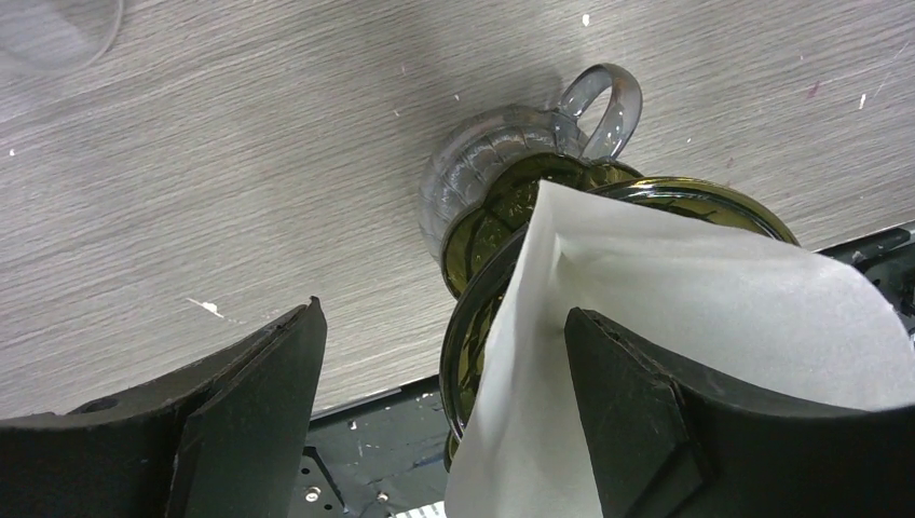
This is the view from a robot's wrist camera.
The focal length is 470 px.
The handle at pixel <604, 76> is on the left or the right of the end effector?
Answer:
Right
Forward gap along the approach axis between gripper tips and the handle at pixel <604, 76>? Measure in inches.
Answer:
~4.8 inches
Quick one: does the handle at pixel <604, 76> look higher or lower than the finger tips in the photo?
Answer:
Higher
